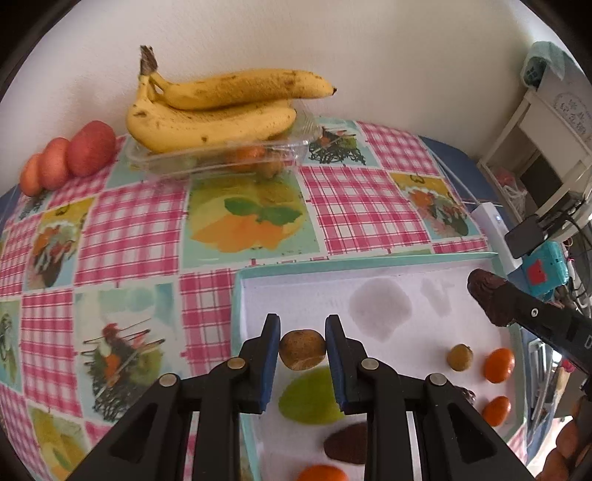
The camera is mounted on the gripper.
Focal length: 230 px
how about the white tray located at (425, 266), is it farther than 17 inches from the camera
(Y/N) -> N
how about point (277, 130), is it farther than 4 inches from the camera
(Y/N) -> Y
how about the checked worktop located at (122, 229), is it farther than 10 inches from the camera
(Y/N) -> N
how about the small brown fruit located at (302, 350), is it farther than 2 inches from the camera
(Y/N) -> Y
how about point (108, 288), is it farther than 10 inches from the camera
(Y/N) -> N
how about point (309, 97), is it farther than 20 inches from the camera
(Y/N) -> N
